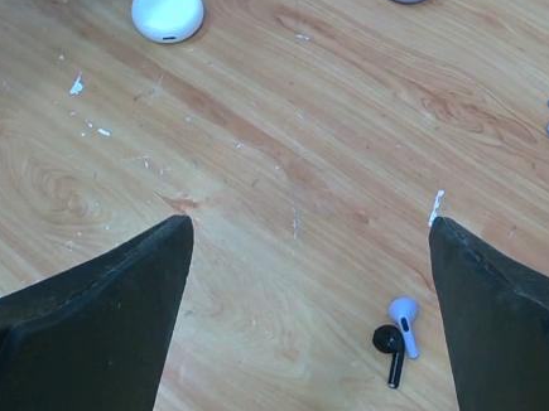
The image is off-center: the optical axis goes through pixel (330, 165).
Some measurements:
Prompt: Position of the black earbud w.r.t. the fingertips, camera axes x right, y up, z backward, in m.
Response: (0.039, -0.077, -0.122)

